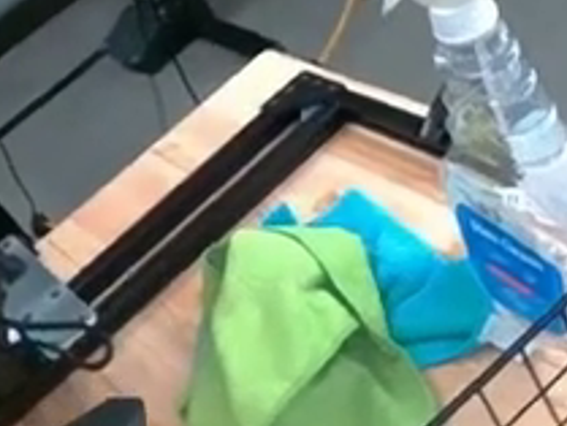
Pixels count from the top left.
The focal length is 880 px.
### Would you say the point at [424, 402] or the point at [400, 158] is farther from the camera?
The point at [400, 158]

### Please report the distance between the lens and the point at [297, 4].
292.9cm

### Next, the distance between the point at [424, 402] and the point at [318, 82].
38.8cm

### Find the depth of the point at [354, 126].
80.2cm

